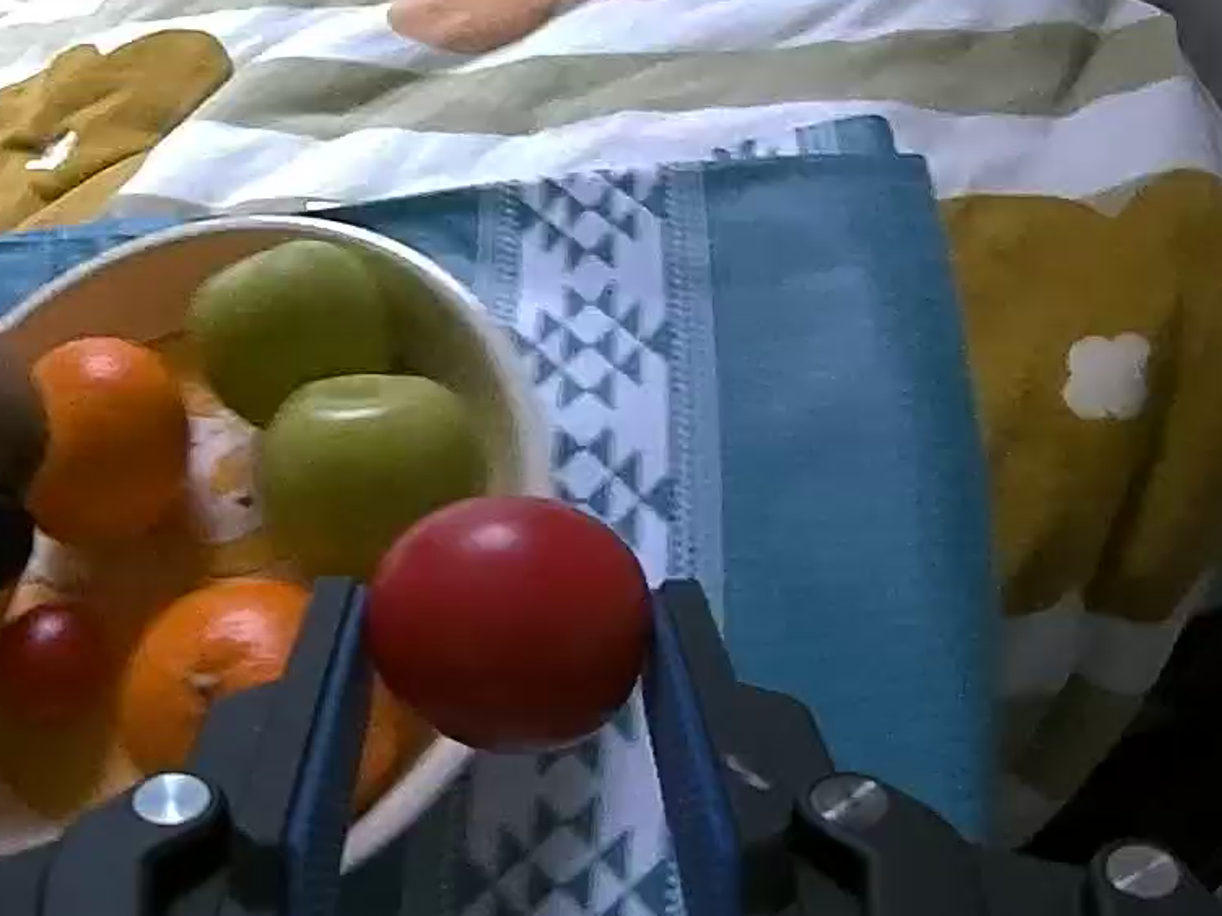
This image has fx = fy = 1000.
In a depth map from this camera where larger values mean farther, would the small red round fruit located at x=510, y=610 have a larger value than the tiny orange fruit located at x=111, y=479?
no
If a reach ended at the tiny orange fruit located at x=111, y=479 instead of the small red round fruit located at x=510, y=610, which way must the arm go to fix it, left or right?
right
Scanning the photo from the right edge inward, does the tiny orange fruit located at x=111, y=479 show up later than the small red round fruit located at x=510, y=610?
yes
Suppose a depth-based mist overlay is applied to the picture. Which of the small red round fruit located at x=510, y=610 or the tiny orange fruit located at x=111, y=479 would be hidden more by the mist?
the tiny orange fruit
